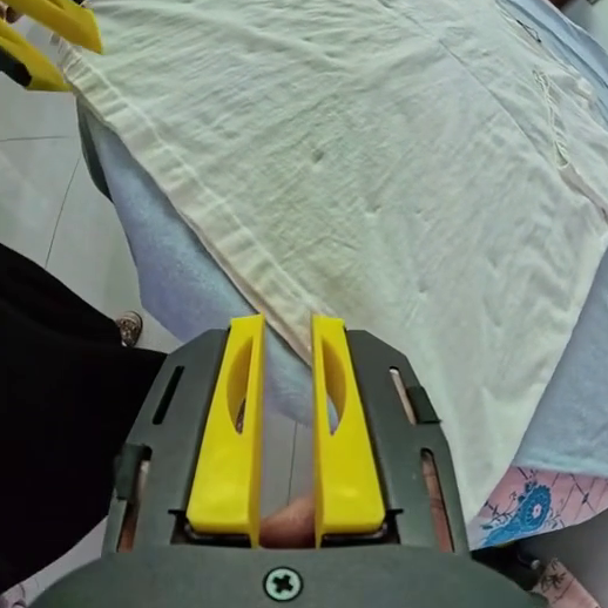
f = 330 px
Operator: Need the closer of point <548, 180> and point <170, 58> to the camera.
1: point <548, 180>
2: point <170, 58>
Robot: 2: point <170, 58>
Operator: Which of point <306, 141> and point <182, 289> is at the greater distance from the camera?
1: point <182, 289>
2: point <306, 141>
Robot: 2: point <306, 141>
Operator: For this image, determine the depth of point <181, 225>.
1: 22.3 cm
2: 10.8 cm
Robot: 1: 22.3 cm
Operator: How far is point <182, 289> from point <548, 180>?
1: 30.9 cm
2: 63.4 cm
3: 44.3 cm
4: 90.9 cm
Robot: 3: 44.3 cm
Operator: How long would a straight line from point <181, 225> to point <306, 141> be?
1: 26.1 cm
2: 53.2 cm
3: 12.8 cm
4: 6.3 cm
Robot: 3: 12.8 cm
Operator: Estimate how far from the lens point <431, 114> is.
1: 43.9 cm
2: 30.7 cm
3: 21.4 cm
Robot: 2: 30.7 cm
Operator: point <286, 100> further than 36 cm from cam
1: Yes
2: No
Robot: 2: No
Operator: distance from point <170, 58> to point <431, 114>?
1: 26.6 cm
2: 11.8 cm
3: 17.7 cm
Robot: 1: 26.6 cm
